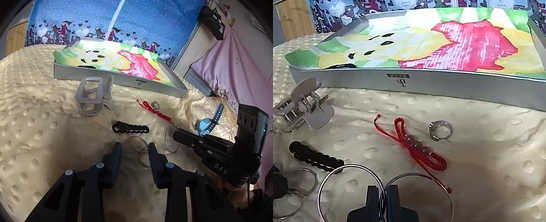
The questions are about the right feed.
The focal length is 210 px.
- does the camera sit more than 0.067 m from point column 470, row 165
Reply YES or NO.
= YES
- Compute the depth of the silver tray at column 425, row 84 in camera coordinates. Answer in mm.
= 210
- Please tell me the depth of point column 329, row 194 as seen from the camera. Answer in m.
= 0.13
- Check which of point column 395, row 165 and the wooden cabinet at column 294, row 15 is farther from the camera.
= wooden cabinet at column 294, row 15
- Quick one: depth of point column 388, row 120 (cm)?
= 20
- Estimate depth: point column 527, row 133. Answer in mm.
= 162
